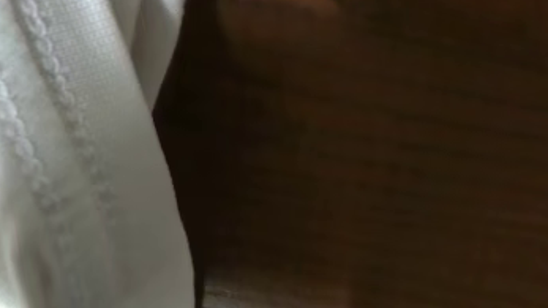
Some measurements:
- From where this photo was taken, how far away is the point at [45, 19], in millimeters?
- about 82 millimeters
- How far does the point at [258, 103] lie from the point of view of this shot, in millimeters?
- about 98 millimeters
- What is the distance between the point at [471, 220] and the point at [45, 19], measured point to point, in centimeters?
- about 8.9 centimeters
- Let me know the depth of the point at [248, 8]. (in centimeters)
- about 9.5 centimeters
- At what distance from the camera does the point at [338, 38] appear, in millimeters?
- about 98 millimeters
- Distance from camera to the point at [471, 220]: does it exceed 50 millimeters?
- yes
